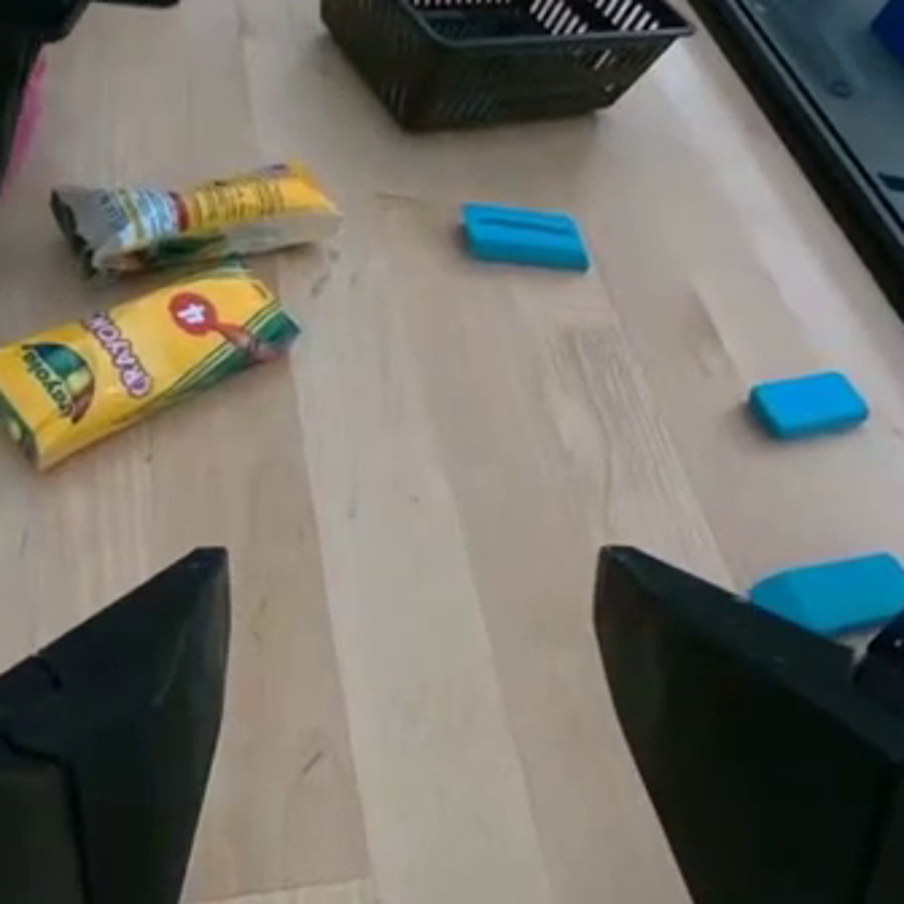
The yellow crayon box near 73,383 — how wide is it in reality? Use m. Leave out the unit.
0.032

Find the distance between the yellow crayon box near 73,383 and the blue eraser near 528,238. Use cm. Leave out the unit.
19.7

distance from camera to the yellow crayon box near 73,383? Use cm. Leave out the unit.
24.2

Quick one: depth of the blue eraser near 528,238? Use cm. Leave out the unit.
35.2

